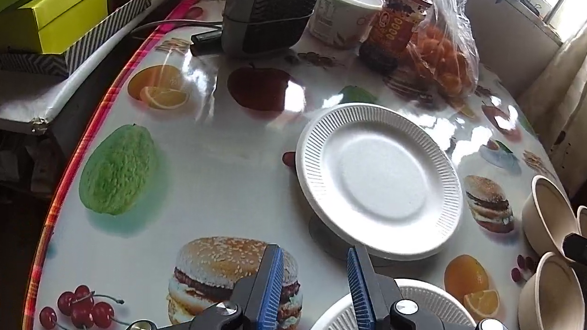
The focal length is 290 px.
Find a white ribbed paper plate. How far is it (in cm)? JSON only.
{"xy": [373, 173], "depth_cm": 27.3}
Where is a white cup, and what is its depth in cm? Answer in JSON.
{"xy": [347, 8], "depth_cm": 35.1}
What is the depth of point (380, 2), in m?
0.374
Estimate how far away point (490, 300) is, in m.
0.232
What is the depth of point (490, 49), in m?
0.607
